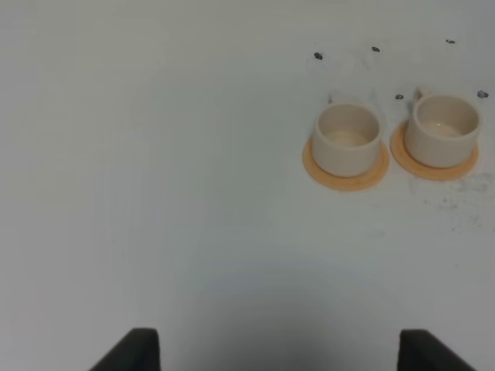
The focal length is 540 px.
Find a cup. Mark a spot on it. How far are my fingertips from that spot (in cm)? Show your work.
Where the fingertips would meet: at (283, 346), depth ≈ 12.4 cm
Cup: at (347, 132), depth ≈ 46.1 cm
Ahead = object depth - fingertip depth = 46.1 - 12.4 = 33.7 cm
Right of the fingertips ≈ 6.4 cm
Down from the fingertips ≈ -10.2 cm
Straight-line distance = sqrt(ahead^2 + right^2 + down^2) = sqrt(33.7^2 + 6.4^2 + (-10.2)^2) = 35.8 cm
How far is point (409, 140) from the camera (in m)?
0.45
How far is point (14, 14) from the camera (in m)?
0.58
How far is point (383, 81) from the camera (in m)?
0.52
